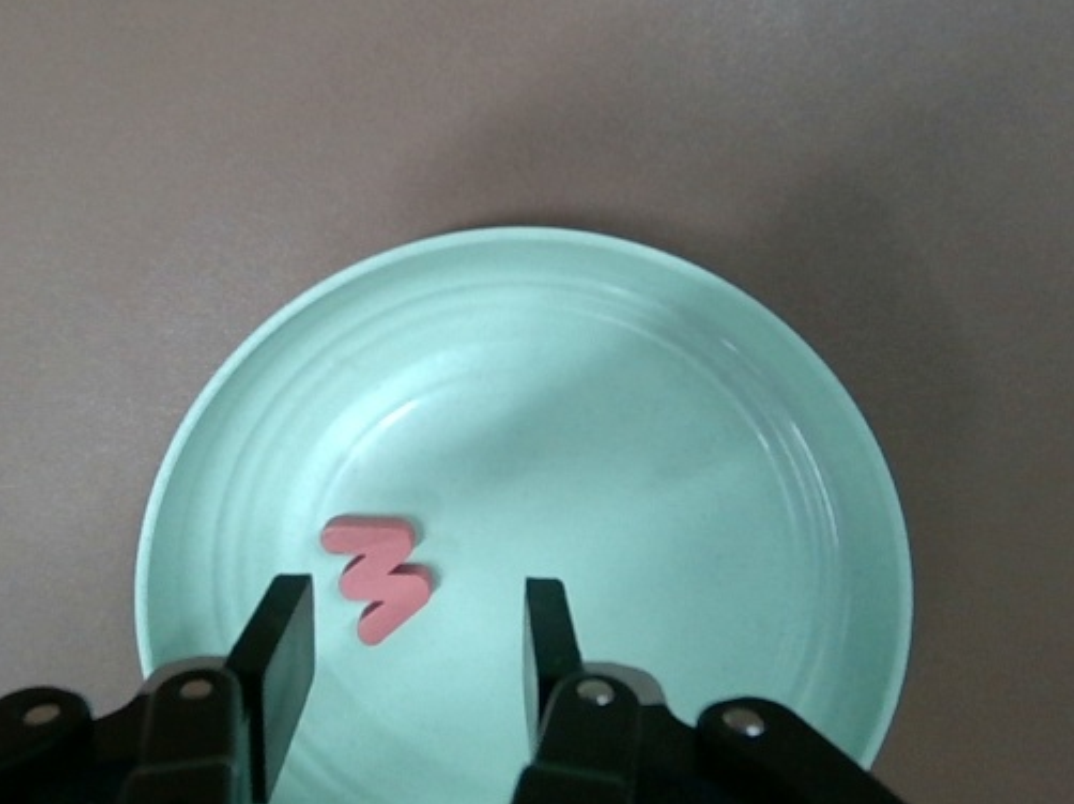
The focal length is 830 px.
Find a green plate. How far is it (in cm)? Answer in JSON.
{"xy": [582, 411], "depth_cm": 22.9}
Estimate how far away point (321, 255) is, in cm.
23.2
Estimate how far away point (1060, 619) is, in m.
0.238
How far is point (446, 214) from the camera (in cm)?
23.0
